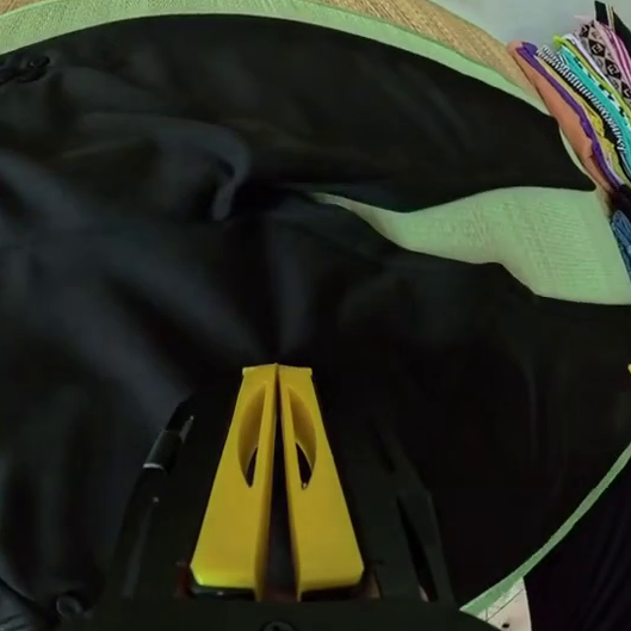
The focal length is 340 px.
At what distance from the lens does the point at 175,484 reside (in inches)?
2.74

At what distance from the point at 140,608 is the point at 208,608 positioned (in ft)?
0.041

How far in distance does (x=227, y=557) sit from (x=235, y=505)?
0.54 inches

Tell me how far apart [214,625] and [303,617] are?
0.015 meters

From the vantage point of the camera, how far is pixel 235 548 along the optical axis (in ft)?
0.184

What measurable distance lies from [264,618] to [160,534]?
0.031 meters

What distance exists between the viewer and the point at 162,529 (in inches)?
2.28

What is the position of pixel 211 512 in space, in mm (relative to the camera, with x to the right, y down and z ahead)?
(-23, 43, 64)

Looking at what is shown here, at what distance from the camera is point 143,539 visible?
0.055 metres

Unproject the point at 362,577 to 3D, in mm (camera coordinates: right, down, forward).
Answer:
(11, 53, 55)

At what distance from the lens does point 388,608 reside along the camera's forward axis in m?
0.042

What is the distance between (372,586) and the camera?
0.173ft

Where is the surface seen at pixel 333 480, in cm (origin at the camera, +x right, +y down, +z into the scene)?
(0.5, 4.0, 7.6)

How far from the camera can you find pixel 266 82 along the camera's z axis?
0.792ft

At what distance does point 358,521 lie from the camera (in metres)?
0.065

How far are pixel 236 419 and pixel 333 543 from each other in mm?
47

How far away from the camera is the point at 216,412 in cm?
9.6
